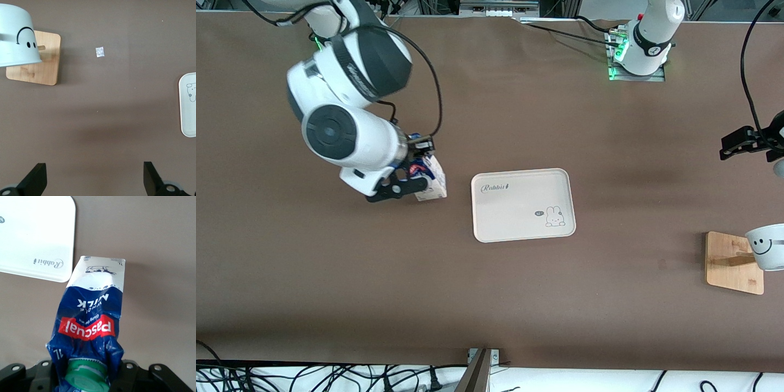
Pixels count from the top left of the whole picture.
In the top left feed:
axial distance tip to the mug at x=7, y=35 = 3.6 in
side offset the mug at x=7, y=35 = left 5.4 in
